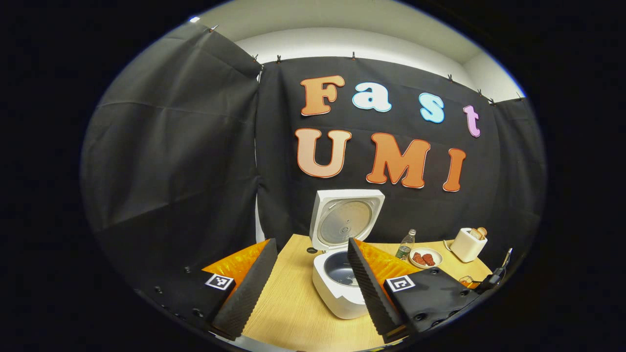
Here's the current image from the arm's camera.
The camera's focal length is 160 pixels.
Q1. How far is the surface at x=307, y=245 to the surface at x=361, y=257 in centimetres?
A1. About 74.8 centimetres

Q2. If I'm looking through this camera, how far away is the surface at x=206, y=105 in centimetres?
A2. About 52.2 centimetres

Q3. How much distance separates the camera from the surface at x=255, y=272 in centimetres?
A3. About 8.5 centimetres

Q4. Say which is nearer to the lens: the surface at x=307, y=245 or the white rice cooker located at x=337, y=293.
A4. The white rice cooker located at x=337, y=293

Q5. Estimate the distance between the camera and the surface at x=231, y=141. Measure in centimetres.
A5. About 73.2 centimetres

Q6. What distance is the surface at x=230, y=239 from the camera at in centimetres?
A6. About 71.4 centimetres

